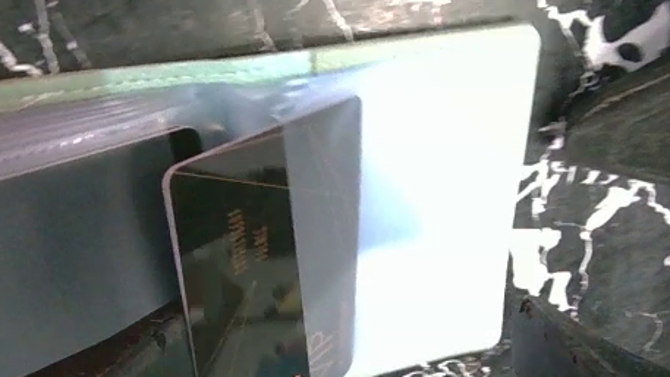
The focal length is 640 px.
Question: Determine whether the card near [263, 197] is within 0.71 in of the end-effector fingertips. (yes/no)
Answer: no

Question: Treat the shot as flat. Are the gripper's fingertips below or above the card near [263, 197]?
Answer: below

